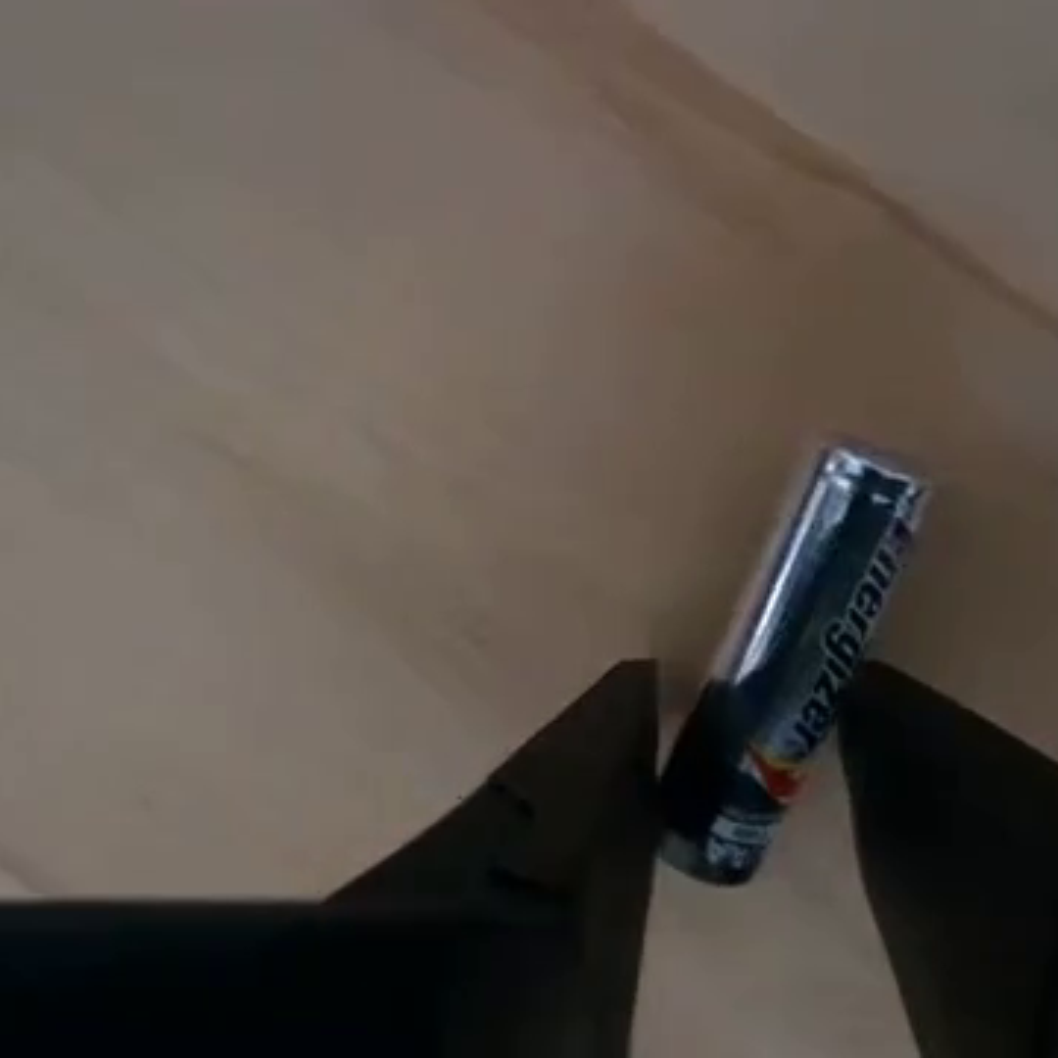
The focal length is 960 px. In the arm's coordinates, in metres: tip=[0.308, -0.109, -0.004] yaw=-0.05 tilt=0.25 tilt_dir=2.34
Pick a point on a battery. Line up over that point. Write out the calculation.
Battery: pixel (815, 598)
Going straight down, the gripper lands at: (744, 704)
Offset right in the picture ≈ 0.008 m
Offset up in the picture ≈ 0.016 m
Picture right, in the arm's axes = (cos(yaw), sin(yaw)) = (cos(-0.05), sin(-0.05)) = (0.999, -0.050)
Picture up, in the arm's axes = (-sin(yaw), cos(yaw)) = (0.050, 0.999)
Move = offset right × picture right + offset up × picture up = 0.008 × (0.999, -0.050) + 0.016 × (0.050, 0.999) = (0.009, 0.016) m
Goal = tip + move = (0.308, -0.109) + (0.009, 0.016) = (0.317, -0.093) m
Distance to move = √(0.009² + 0.016²) = 0.018 m
Lined up to begin with (within 0.02 m)? 0.018 < 0.02, so yes
